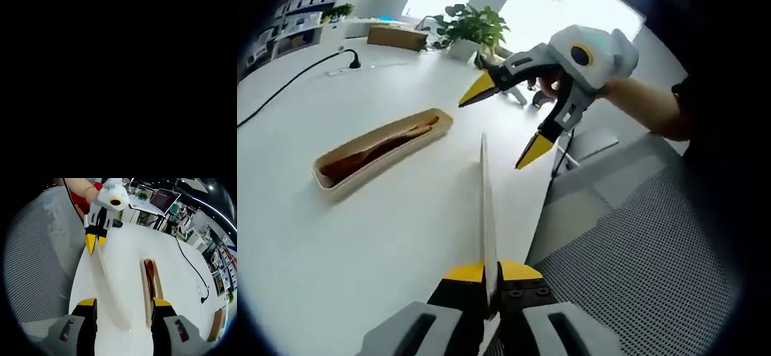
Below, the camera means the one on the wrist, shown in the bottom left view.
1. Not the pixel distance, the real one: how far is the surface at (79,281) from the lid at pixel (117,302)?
around 12.3 centimetres
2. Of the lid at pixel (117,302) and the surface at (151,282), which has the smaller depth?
the lid at pixel (117,302)
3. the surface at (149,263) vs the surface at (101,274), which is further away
the surface at (149,263)
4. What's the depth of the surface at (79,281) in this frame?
around 19.9 centimetres
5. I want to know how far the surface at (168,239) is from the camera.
around 47.8 centimetres
